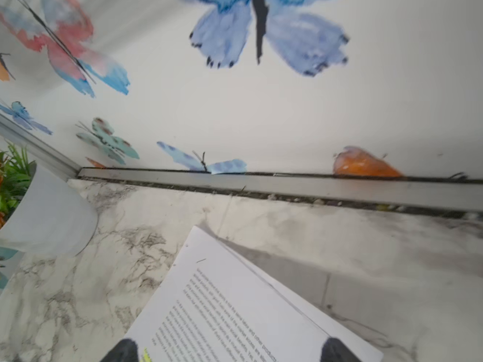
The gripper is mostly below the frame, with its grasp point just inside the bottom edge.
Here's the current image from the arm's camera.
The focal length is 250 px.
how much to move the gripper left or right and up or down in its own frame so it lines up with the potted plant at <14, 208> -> Left: 28.3 centimetres; down: 5.4 centimetres
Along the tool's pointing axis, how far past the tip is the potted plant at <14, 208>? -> 23.3 centimetres
